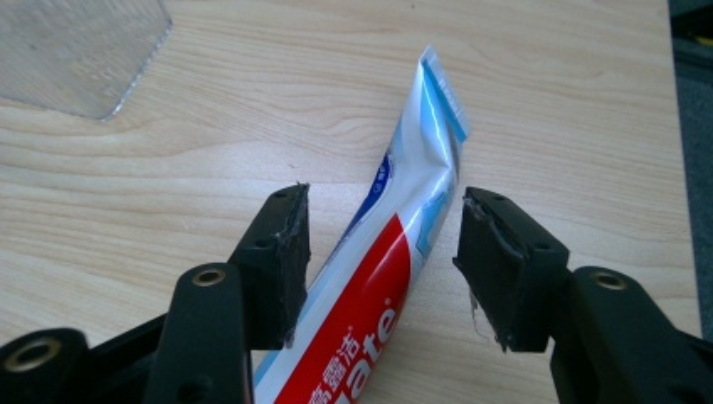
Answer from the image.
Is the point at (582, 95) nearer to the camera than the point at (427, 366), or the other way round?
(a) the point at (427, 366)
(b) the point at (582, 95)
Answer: a
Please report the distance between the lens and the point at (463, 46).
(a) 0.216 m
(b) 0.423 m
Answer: a
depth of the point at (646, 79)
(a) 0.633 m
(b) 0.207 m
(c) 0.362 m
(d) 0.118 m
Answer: b
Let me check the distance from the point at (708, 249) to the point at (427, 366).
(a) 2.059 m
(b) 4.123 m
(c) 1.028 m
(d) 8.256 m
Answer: c
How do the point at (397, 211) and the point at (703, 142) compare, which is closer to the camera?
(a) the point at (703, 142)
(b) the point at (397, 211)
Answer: b
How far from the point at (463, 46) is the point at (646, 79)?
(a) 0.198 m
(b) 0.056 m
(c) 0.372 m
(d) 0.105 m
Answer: d
